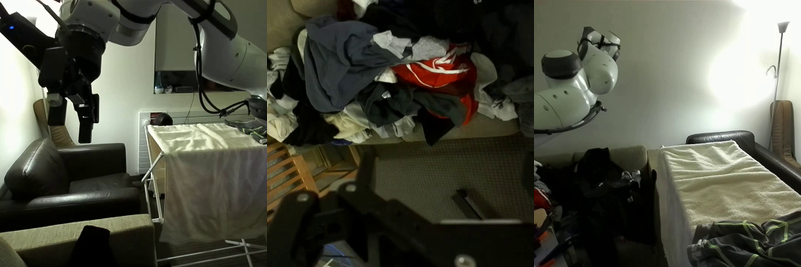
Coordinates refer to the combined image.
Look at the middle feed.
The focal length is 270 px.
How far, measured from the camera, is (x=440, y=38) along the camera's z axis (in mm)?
792

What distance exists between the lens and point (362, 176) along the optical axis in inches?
5.07

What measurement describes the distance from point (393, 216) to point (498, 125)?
0.938 m

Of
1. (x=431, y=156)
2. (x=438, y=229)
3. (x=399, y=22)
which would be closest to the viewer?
(x=438, y=229)

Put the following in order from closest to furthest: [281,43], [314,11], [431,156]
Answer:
[314,11] → [281,43] → [431,156]

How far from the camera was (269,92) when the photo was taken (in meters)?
1.368

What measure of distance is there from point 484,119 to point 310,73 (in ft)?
2.088

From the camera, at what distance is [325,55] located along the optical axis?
86.7 centimetres

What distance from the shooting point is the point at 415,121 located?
1.090m

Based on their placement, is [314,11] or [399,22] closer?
[399,22]

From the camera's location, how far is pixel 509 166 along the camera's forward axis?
4.864 feet

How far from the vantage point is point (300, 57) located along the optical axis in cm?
107.2

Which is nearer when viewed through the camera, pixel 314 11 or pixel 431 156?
pixel 314 11

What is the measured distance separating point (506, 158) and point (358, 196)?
1.488 meters

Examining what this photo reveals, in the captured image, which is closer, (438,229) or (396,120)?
(438,229)

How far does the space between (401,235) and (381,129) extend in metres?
1.133

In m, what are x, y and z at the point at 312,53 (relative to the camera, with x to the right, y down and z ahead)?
(-0.293, -0.267, 0.914)

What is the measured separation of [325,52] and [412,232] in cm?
86.7

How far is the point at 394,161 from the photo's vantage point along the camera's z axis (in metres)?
2.040

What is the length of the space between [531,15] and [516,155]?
3.279ft

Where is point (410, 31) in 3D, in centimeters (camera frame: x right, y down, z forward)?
(2.7, -28.5, 75.9)

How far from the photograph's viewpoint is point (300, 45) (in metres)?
1.012

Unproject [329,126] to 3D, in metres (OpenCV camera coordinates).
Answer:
(-0.372, -0.038, 1.425)
